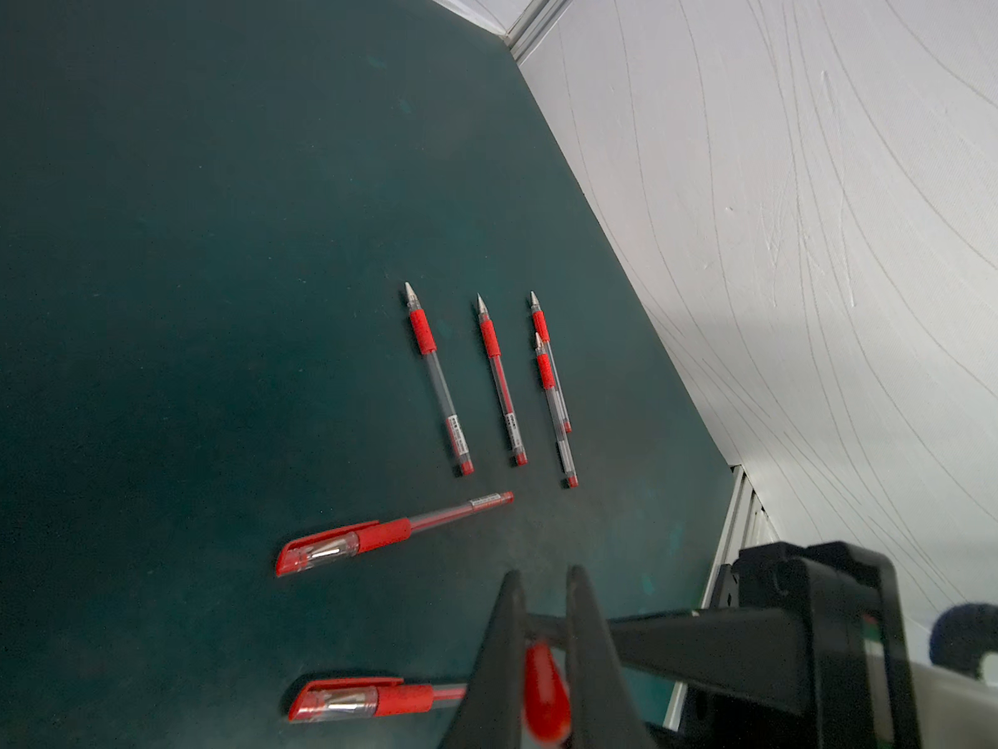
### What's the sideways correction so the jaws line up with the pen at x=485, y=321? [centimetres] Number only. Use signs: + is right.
-4.5

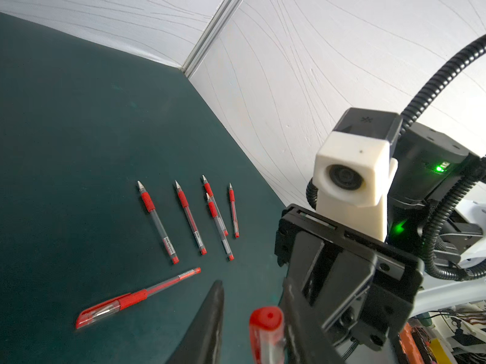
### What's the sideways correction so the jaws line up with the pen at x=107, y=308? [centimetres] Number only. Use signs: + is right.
-15.2

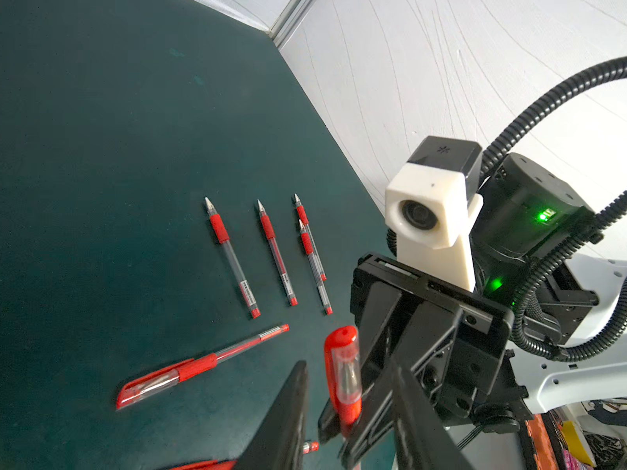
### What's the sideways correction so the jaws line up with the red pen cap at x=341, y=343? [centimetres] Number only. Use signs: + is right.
-0.3

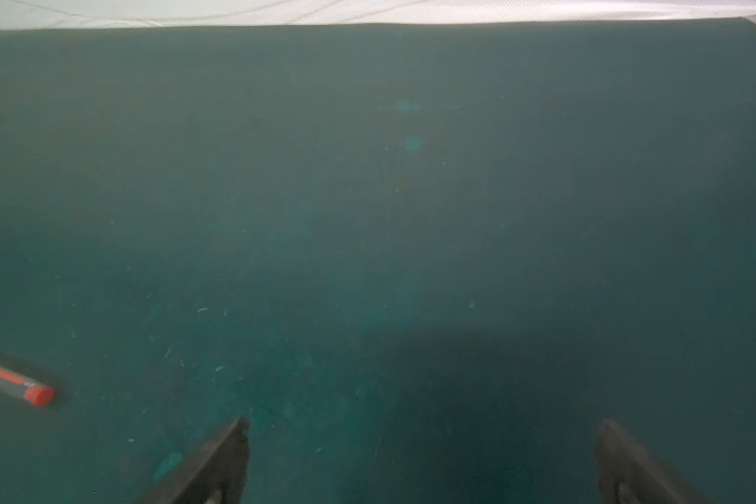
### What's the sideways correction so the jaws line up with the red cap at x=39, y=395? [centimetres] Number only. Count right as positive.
-18.9

